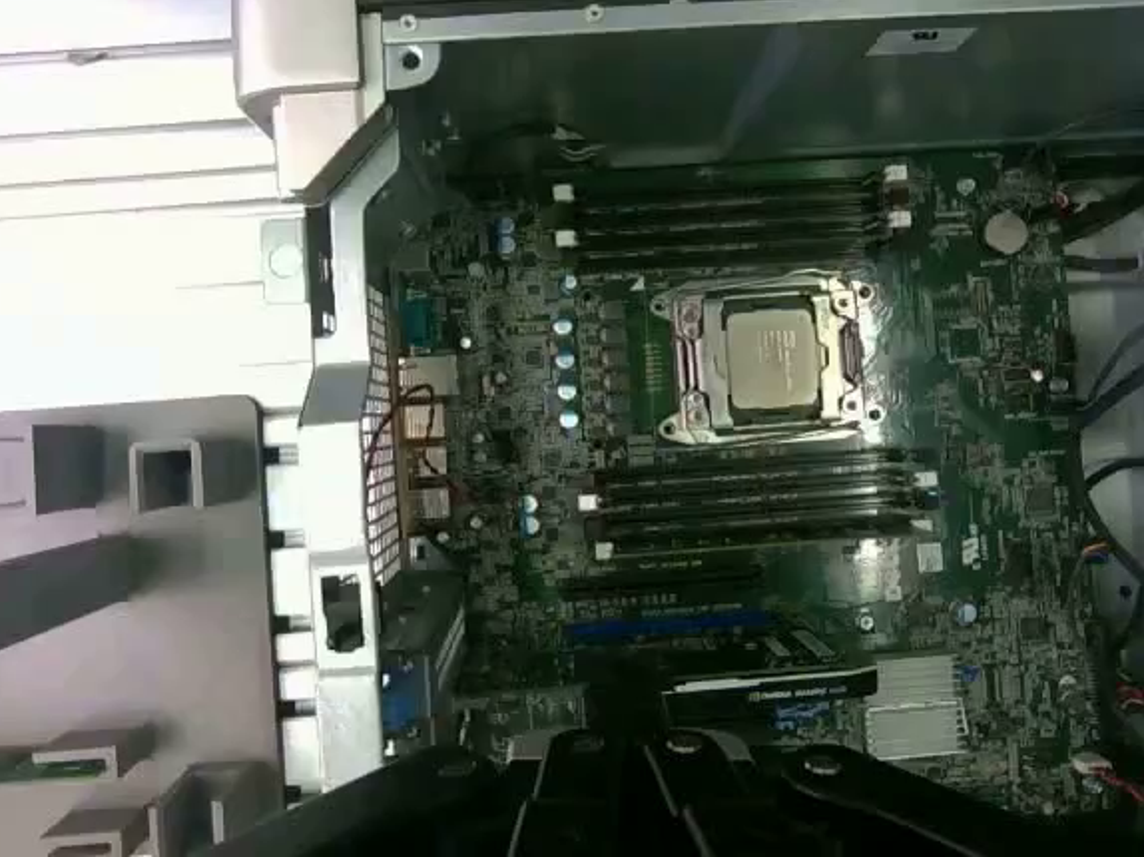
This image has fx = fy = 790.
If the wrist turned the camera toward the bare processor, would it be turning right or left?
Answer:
right
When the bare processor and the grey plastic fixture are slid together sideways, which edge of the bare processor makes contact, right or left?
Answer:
left
